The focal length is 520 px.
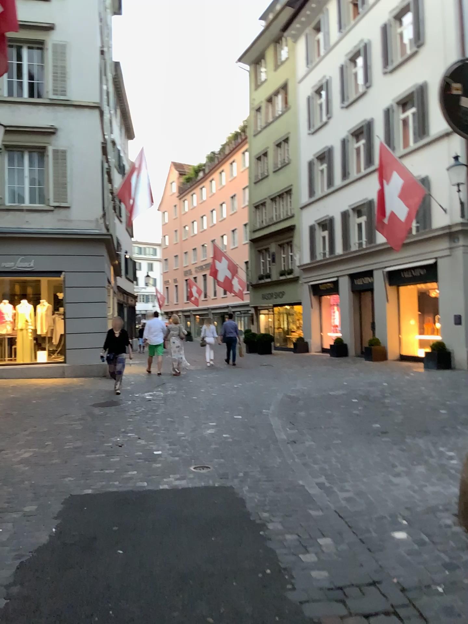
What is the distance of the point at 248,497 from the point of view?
13.0ft

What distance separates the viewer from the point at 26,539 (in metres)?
3.22

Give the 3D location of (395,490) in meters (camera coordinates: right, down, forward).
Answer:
(1.23, 1.40, 3.93)

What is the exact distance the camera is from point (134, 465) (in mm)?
4820

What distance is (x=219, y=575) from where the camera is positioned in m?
2.74

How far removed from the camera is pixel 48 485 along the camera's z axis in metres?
4.25

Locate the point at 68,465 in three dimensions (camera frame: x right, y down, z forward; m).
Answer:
(-1.52, 1.48, 4.77)

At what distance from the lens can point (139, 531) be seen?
3.31 metres

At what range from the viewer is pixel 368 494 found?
3.89 metres

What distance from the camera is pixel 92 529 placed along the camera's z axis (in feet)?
11.0

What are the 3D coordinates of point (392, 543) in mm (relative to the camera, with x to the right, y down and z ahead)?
(948, 1417, 3080)

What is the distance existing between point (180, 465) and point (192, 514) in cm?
123

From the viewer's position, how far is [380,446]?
4.96 meters

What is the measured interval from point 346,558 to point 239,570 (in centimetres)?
62
